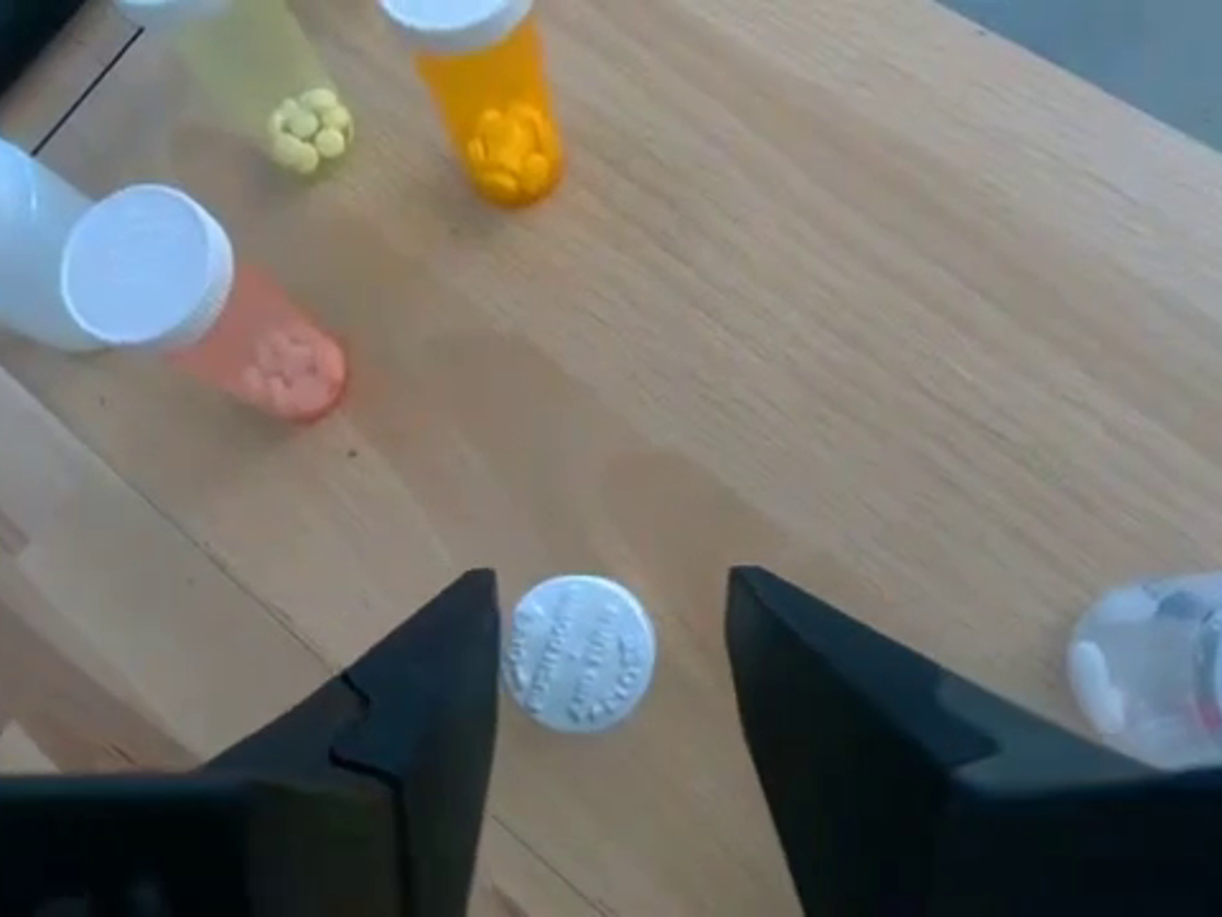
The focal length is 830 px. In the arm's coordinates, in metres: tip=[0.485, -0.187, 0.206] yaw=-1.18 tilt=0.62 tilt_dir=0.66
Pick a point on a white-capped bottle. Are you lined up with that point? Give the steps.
White-capped bottle: pixel (579, 653)
Spot straight below the gripper: (627, 600)
Offset right in the image ≈ -0.005 m
Offset up in the image ≈ -0.008 m
Image right, in the arm's axes = (cos(yaw), sin(yaw)) = (cos(-1.18), sin(-1.18)) = (0.381, -0.925)
Image up, in the arm's axes = (-sin(yaw), cos(yaw)) = (0.925, 0.381)
Move = offset right · image right + offset up · image up = -0.005 · (0.381, -0.925) + (-0.008) · (0.925, 0.381) = (-0.009, 0.002) m
New position = tip + move = (0.485, -0.187) + (-0.009, 0.002) = (0.476, -0.185) m
Length of the move = √((-0.009)² + 0.002²) = 0.009 m
Lined up (within 0.02 m)? 0.009 < 0.02, so yes
